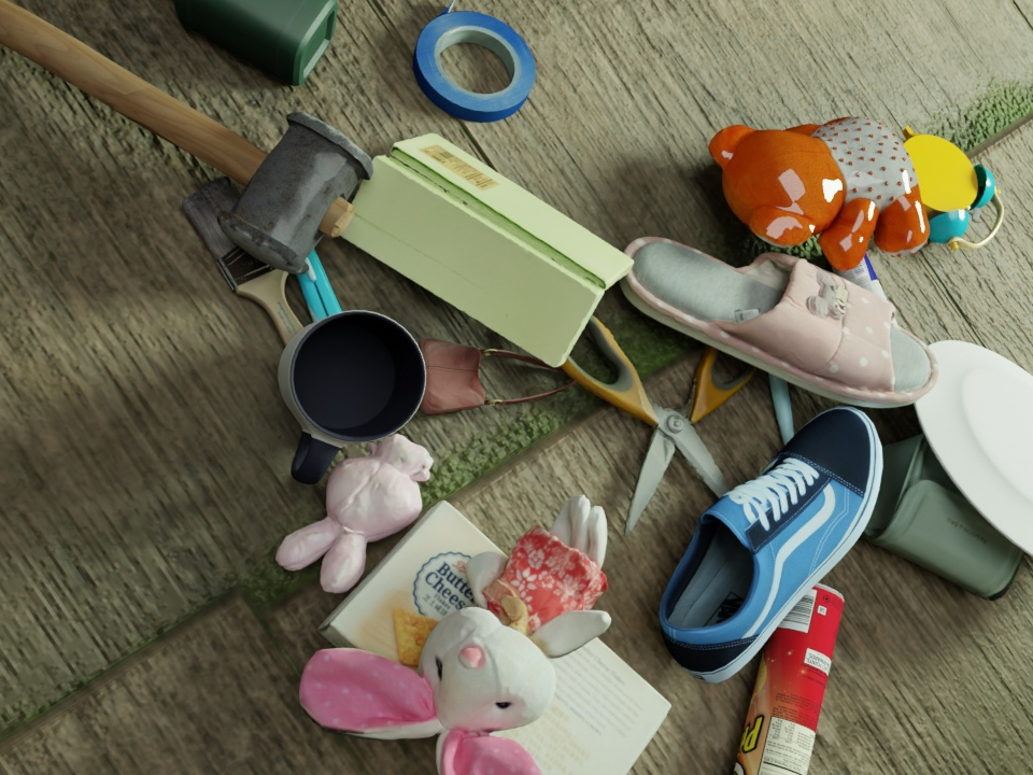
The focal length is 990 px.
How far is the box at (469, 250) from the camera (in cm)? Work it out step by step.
Edge pixels: (372, 160), (600, 302)
Actual size parallel to the image plane ≈ 19.2 cm
Size in pixels = √((600 − 372)² + (302 − 160)²) = 269 px
Distance = focal length × actual size ÷ size in pixels = 990 × 19.2 ÷ 269 = 70.7 cm
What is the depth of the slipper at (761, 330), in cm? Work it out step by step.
Edge pixels: (628, 245), (933, 384)
Actual size parallel to the image plane ≈ 26.6 cm
Size in pixels = √((933 − 628)² + (384 − 245)²) = 335 px
Distance = focal length × actual size ÷ size in pixels = 990 × 26.6 ÷ 335 = 78.6 cm
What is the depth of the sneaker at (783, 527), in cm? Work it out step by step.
Edge pixels: (873, 424), (668, 652)
Actual size parallel to the image plane ≈ 22.0 cm
Size in pixels = √((873 − 668)² + (652 − 424)²) = 307 px
Distance = focal length × actual size ÷ size in pixels = 990 × 22.0 ÷ 307 = 70.9 cm
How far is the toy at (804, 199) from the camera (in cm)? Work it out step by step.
Edge pixels: (723, 194), (921, 194)
Actual size parallel to the image plane ≈ 16.7 cm
Size in pixels = 921 − 723 = 198 px
Distance = focal length × actual size ÷ size in pixels = 990 × 16.7 ÷ 198 = 83.5 cm
